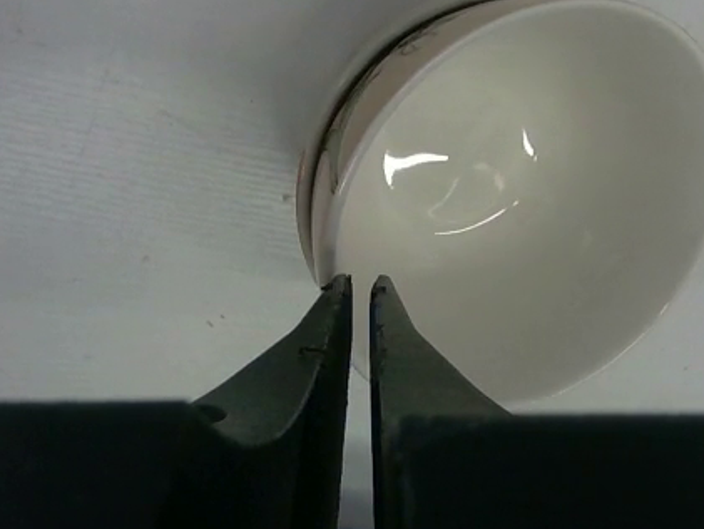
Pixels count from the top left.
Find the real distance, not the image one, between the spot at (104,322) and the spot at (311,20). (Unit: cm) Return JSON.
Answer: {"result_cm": 13.5}
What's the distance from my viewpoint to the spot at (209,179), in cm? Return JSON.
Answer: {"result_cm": 23.4}
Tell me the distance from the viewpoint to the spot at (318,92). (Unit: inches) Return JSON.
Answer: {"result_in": 8.9}
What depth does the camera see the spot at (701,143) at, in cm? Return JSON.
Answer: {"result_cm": 16.2}
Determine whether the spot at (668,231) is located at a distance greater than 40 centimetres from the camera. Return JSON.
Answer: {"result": false}
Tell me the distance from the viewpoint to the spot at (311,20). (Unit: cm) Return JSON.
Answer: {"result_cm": 21.4}
